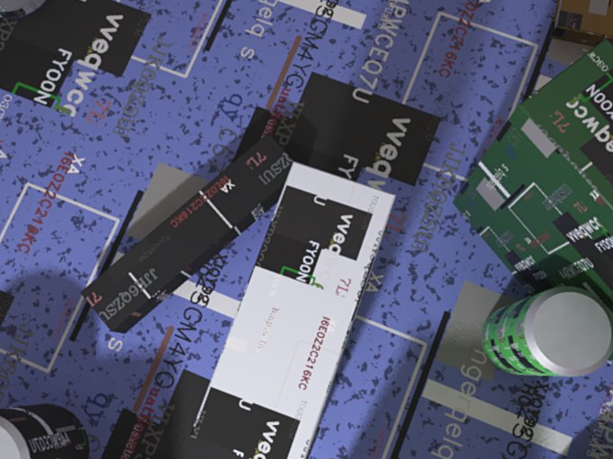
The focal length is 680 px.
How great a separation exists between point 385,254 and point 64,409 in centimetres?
28.0

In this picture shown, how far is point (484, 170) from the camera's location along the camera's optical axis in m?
0.446

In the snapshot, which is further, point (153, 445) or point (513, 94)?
point (513, 94)

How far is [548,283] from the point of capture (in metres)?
0.480

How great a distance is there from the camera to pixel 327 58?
1.913 feet

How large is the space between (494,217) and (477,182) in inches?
1.30

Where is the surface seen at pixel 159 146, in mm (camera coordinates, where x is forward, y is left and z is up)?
(574, 125, 71)

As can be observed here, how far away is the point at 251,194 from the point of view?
525 mm

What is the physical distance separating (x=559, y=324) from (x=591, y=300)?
0.080ft

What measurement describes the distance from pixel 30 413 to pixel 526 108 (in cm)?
37.9

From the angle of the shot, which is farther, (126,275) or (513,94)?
(513,94)

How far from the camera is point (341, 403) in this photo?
52.4cm

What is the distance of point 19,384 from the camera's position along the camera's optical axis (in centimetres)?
53.9

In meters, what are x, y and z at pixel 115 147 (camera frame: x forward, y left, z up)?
(0.576, 0.163, 0.070)

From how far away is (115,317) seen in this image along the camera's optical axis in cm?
51.1

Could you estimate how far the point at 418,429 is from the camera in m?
0.517
